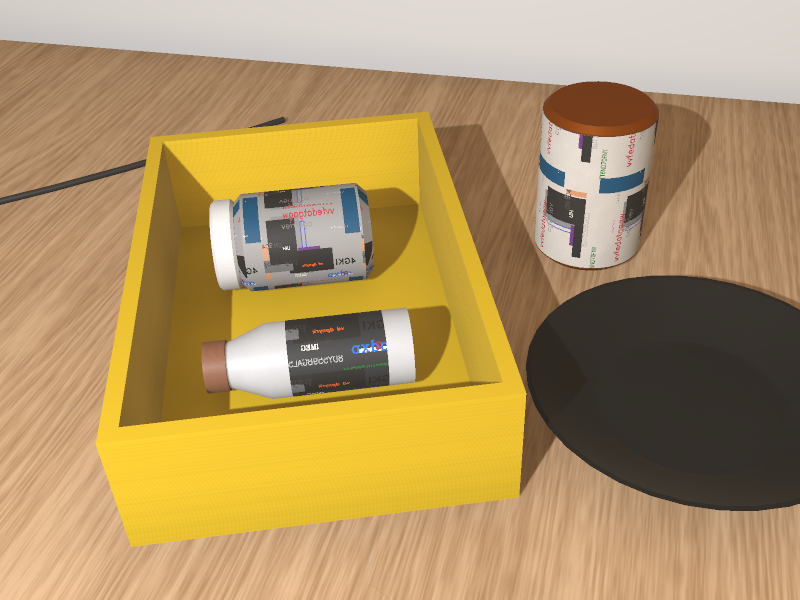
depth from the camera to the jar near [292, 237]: 58.2 centimeters
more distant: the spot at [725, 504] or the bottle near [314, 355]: The bottle near [314, 355]
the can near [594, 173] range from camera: 58.2 centimeters
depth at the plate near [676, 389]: 53.2 centimeters
